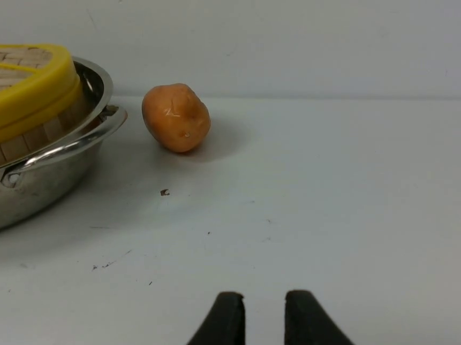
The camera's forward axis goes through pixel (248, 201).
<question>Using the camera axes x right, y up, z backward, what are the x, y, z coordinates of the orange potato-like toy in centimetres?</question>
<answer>(-6.7, 8.3, -44.5)</answer>
